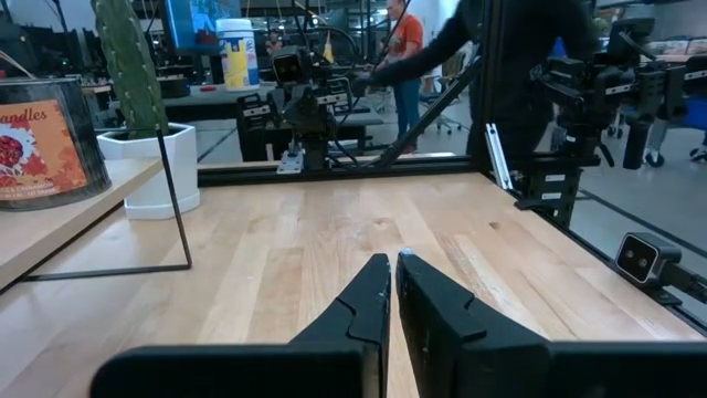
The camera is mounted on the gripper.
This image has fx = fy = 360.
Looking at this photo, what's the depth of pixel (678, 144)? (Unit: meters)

3.814 m

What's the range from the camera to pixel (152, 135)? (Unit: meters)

0.585 m

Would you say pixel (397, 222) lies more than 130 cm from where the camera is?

no

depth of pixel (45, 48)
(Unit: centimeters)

417.0 cm

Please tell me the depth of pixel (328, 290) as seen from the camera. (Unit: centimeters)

40.9 cm

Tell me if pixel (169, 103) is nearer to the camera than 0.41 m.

no

